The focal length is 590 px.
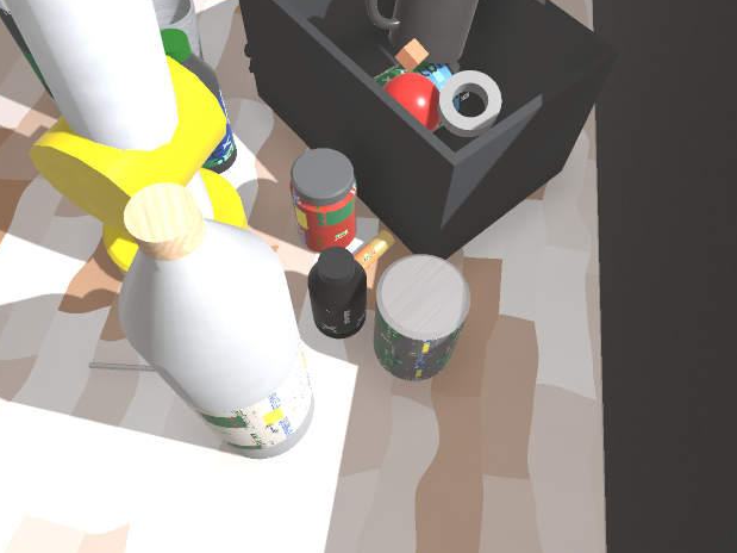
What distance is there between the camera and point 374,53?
2.388 ft

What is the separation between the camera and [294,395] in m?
0.420

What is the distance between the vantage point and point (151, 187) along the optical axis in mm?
258

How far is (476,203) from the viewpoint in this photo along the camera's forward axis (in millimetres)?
538

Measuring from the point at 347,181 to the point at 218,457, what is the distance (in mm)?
258

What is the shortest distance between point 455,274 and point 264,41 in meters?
0.313

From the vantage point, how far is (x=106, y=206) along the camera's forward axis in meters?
0.467

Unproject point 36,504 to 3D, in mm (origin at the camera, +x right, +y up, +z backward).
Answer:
(-265, -182, -492)

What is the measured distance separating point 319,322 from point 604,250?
74.9cm

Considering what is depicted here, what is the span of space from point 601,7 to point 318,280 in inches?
48.79

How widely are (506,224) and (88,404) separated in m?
0.431

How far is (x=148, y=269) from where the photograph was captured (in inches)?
10.70

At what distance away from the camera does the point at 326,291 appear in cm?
48.9

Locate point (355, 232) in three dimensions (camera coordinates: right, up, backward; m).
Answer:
(-0.013, 0.044, -0.600)

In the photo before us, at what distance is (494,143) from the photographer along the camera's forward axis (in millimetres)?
463

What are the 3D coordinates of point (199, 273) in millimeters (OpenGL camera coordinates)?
(-76, 2, -272)

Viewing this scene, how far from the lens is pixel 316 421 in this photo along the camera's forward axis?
52.4cm
